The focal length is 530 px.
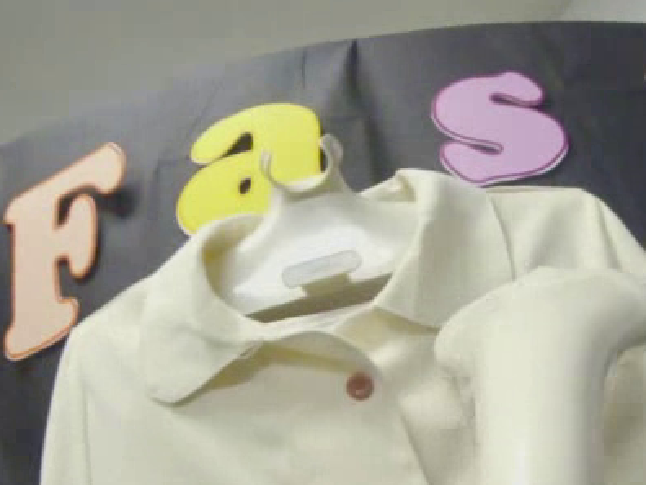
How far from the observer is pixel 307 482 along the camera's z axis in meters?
0.240

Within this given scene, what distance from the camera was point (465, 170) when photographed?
0.734 metres

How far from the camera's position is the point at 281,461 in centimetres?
24.9

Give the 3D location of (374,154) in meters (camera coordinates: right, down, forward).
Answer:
(0.067, -0.145, 0.770)

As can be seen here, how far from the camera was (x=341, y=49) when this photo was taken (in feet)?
3.062

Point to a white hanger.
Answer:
(305,271)

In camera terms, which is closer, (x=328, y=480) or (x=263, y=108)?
(x=328, y=480)

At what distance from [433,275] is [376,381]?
7.4cm

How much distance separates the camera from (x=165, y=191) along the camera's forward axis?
79.5 centimetres

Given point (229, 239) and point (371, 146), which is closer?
point (229, 239)

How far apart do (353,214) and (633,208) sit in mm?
516

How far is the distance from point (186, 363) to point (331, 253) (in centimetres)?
11.2

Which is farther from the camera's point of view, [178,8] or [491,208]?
[178,8]

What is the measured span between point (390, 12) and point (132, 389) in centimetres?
239.5

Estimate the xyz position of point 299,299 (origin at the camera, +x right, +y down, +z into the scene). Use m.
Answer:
(-0.014, 0.036, 0.304)

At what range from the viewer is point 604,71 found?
83.6cm

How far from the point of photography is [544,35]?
91.4 centimetres

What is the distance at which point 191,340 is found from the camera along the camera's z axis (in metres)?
0.291
